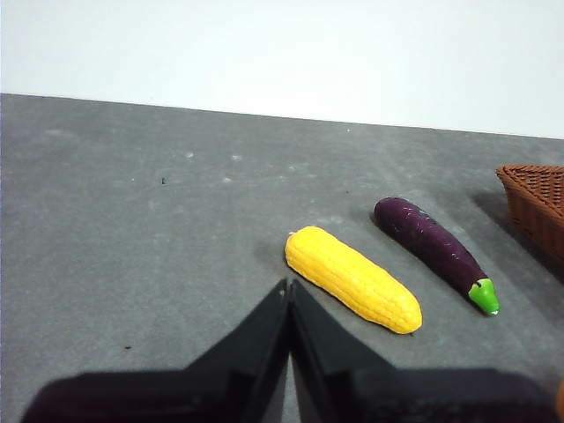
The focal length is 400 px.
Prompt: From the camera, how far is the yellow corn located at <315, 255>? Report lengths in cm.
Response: About 35.0 centimetres

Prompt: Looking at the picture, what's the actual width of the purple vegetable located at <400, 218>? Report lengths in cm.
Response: About 4.0 centimetres

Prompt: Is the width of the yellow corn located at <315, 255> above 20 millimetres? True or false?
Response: True

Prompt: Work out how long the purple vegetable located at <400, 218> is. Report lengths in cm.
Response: About 15.4 centimetres

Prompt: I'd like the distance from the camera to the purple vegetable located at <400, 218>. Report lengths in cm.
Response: About 43.4 centimetres

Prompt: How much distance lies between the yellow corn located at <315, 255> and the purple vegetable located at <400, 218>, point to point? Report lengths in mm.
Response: About 132 millimetres

